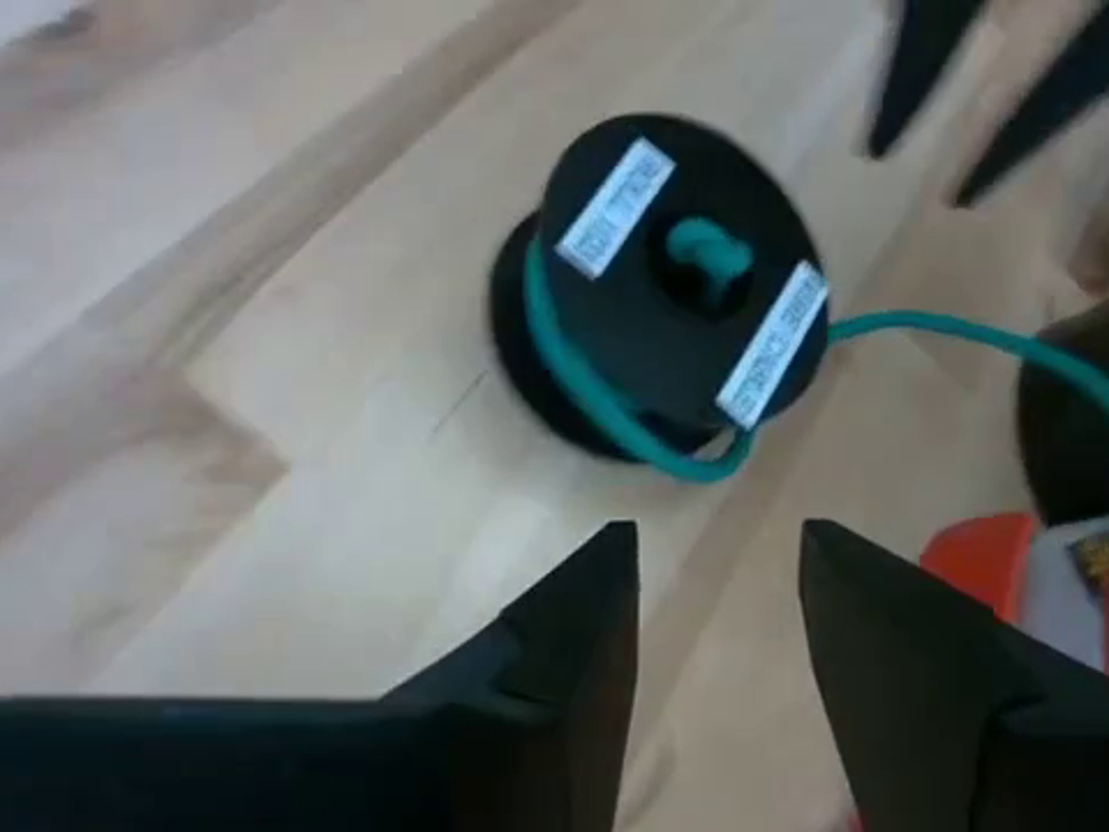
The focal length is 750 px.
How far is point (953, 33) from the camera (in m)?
0.152
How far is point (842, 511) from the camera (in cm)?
19.3
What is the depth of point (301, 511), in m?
0.136
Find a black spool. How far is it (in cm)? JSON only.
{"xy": [661, 343], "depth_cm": 14.0}
